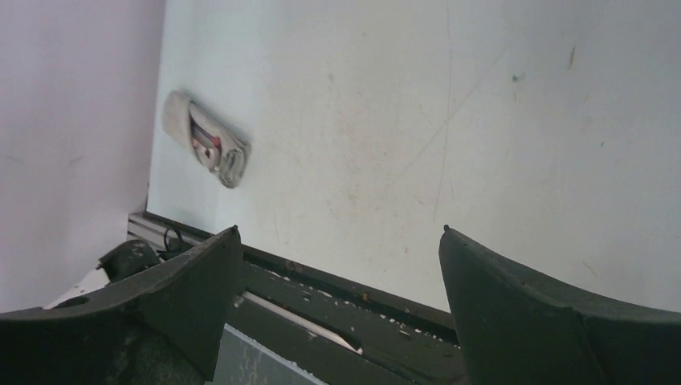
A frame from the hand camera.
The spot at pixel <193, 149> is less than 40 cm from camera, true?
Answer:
No
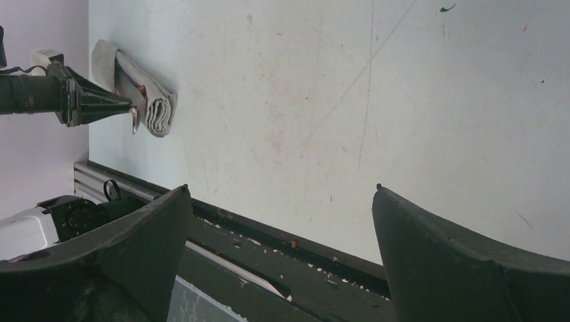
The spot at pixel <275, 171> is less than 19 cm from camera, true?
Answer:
No
